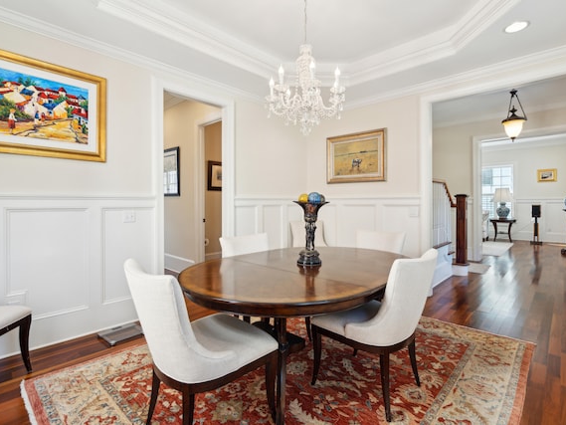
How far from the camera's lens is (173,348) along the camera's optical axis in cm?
119

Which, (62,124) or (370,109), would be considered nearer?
(62,124)

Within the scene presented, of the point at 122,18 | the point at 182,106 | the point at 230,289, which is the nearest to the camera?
the point at 230,289

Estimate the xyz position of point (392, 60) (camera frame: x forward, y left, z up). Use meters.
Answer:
(3.10, -1.13, 1.57)

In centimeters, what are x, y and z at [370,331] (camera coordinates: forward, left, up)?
(153, -45, -61)

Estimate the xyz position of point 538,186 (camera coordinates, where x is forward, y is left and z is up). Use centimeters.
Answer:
(782, -675, 68)

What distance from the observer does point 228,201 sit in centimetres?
362

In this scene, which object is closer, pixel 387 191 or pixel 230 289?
pixel 230 289

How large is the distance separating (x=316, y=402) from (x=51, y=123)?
8.91ft

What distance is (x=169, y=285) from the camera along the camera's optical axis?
3.69 ft

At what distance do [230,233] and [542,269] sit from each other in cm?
488

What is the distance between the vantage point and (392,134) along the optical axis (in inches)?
146

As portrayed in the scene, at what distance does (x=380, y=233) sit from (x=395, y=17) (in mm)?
1854

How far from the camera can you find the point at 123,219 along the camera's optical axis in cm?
275

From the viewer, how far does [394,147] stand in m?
3.70

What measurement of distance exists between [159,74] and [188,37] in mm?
530

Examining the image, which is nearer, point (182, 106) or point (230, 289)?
point (230, 289)

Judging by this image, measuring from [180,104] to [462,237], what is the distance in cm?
490

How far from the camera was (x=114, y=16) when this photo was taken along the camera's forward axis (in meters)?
2.21

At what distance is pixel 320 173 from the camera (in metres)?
4.46

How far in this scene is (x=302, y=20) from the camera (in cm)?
260

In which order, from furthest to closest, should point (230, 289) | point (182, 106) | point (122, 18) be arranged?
point (182, 106) > point (122, 18) > point (230, 289)

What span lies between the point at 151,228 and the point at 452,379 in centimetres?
269
